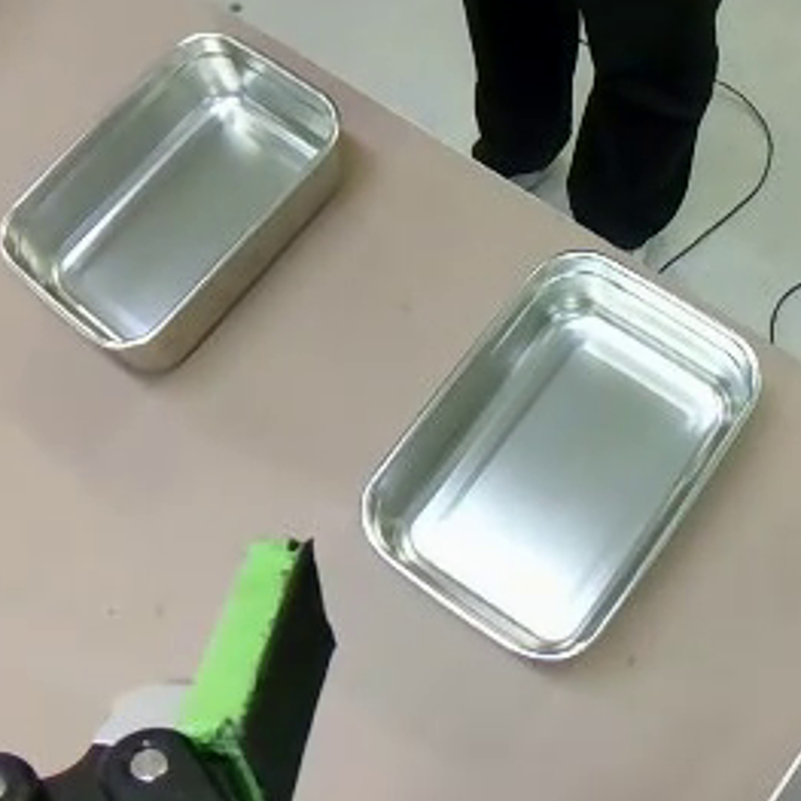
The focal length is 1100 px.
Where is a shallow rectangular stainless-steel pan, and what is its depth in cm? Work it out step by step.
Location: (552, 464)
Edge pixels: (449, 604), (677, 299)
Apparent span = sqrt((677 - 449)**2 + (604 - 299)**2) = 381 px
Actual span ~ 18.9 cm
Distance = focal length * actual span / apparent span = 1100 * 18.9 / 381 = 54.6 cm
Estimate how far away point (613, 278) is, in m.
0.555
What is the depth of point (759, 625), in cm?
51.6
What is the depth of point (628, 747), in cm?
48.7
